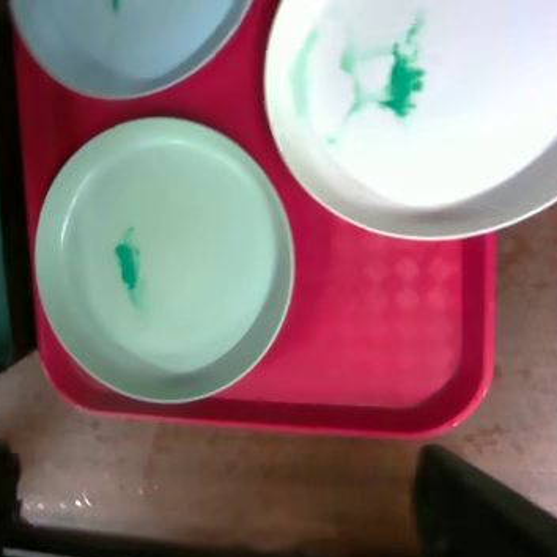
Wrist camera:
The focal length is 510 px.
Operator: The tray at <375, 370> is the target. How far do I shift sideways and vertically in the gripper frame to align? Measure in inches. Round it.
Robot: right by 4 in; down by 4 in
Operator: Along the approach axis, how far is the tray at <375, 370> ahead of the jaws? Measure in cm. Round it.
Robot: around 20 cm
